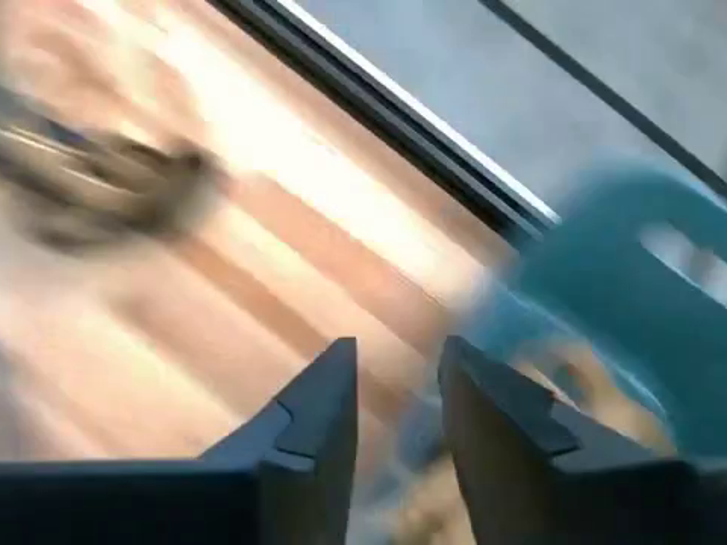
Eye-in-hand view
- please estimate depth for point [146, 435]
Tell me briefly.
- Depth: 232 millimetres.
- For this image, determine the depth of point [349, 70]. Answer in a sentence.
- Point [349, 70] sits about 310 millimetres away.
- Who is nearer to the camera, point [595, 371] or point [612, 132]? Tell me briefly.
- Going with point [595, 371].
